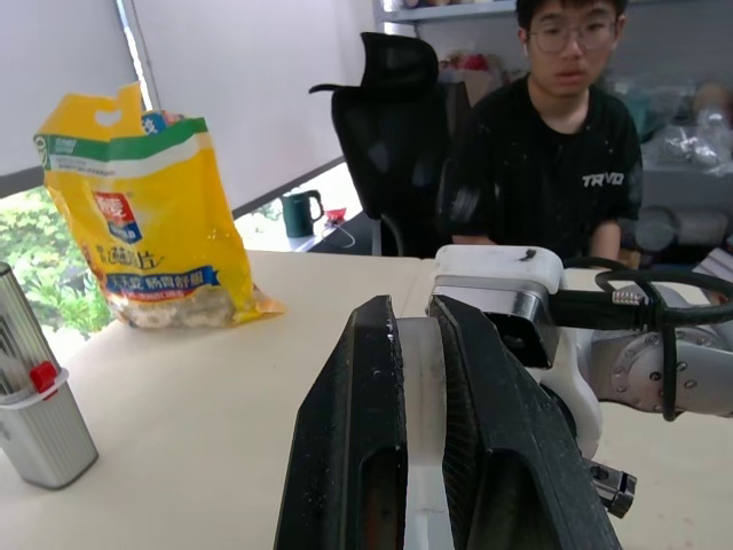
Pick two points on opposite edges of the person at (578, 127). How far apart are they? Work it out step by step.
Real size ≈ 37.7 cm
Endpoints: (471, 110), (639, 137)
Size in the image = √((639 - 471)² + (137 - 110)²) = 170 px
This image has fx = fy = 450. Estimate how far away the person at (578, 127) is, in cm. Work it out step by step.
Distance = focal length × real size / size in the image = 450 × 37.7 / 170 = 99.8 cm
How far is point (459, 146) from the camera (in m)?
0.982
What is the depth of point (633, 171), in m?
0.986
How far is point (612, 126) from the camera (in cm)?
95.4
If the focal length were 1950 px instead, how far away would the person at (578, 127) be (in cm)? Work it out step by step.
Distance = focal length × real size / size in the image = 1950 × 37.7 / 170 = 432.4 cm
